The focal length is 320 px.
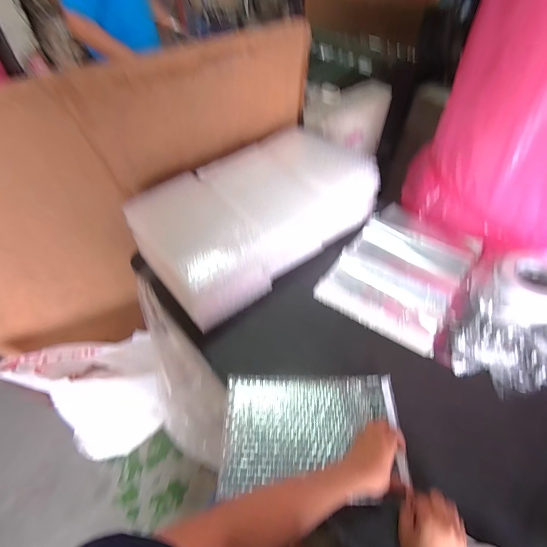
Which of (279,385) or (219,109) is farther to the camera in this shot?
(219,109)

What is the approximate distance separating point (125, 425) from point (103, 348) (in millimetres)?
430

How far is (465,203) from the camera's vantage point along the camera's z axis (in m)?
0.80

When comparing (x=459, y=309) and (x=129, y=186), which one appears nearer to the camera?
(x=459, y=309)

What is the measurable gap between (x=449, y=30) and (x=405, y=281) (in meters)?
1.24

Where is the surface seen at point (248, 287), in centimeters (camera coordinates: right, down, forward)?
(-5.4, 3.1, 69.5)

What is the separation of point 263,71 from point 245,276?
580 mm

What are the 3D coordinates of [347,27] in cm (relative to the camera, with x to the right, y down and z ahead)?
(36.7, -121.9, 157.7)

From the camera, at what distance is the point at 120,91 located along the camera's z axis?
2.250 ft

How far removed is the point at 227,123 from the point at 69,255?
564mm

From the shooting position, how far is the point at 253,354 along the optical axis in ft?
2.34

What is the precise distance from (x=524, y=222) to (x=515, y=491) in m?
0.53

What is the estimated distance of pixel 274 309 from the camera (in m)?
0.74

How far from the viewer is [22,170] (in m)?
0.67

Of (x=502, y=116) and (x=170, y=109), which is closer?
(x=502, y=116)

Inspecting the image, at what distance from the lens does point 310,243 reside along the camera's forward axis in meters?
0.81

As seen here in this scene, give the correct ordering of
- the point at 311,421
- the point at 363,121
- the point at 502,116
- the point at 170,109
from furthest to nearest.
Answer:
the point at 363,121, the point at 170,109, the point at 502,116, the point at 311,421

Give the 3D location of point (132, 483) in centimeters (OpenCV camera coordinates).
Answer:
(-49.8, 74.1, 113.0)

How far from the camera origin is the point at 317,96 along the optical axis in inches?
40.47

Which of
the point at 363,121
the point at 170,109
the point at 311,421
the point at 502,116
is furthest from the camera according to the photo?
the point at 363,121

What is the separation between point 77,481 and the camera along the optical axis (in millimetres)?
1149

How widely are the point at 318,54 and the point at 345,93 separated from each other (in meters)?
0.39

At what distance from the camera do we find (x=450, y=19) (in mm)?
1287
